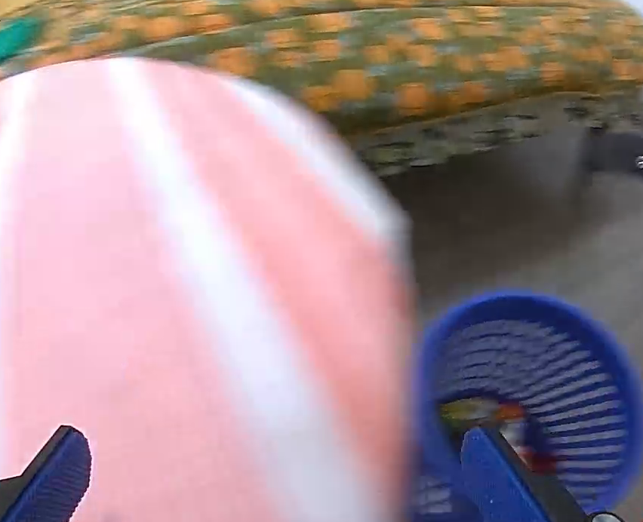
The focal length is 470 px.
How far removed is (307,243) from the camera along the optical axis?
0.657 feet

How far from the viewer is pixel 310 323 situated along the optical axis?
0.553 feet

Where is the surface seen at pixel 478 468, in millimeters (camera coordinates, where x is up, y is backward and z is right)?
(-50, -103, 40)

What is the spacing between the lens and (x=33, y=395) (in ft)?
0.460

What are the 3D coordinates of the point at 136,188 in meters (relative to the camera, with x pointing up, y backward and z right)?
(0.041, -0.234, -0.098)

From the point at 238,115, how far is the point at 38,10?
0.778m

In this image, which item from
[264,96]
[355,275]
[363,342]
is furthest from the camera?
[264,96]

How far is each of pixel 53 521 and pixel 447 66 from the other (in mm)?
655

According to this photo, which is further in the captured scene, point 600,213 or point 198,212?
point 600,213

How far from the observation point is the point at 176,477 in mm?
123

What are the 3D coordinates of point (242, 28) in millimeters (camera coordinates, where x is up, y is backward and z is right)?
(296, -526, -92)

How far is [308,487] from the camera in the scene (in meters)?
0.123

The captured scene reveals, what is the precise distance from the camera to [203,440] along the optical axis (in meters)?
0.133

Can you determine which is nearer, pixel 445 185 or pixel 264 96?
pixel 264 96

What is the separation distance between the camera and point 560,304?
0.455 m

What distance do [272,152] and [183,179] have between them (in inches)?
2.07

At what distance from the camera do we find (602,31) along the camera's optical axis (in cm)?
74.1

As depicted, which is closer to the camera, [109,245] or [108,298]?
[108,298]

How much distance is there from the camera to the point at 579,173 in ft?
3.681

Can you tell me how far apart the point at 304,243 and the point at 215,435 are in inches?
3.69

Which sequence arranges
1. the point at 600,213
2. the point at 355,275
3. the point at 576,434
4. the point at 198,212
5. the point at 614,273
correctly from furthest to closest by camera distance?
the point at 600,213, the point at 614,273, the point at 576,434, the point at 198,212, the point at 355,275

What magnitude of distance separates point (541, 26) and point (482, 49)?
0.187 metres

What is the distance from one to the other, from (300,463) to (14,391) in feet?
0.364
